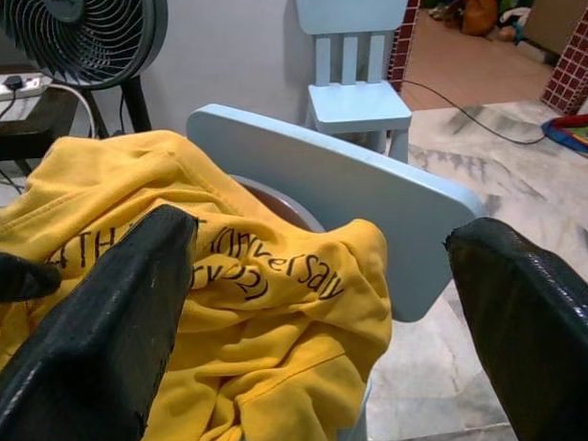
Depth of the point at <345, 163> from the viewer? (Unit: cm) 40.5
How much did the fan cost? I can't tell the fan's price from the photo.
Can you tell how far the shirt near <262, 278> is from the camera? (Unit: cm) 28.9
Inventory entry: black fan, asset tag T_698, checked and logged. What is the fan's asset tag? T_698
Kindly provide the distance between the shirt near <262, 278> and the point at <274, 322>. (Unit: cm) 3.7
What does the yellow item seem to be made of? It seems to be made of soft fabric.
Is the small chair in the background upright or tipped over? Upright
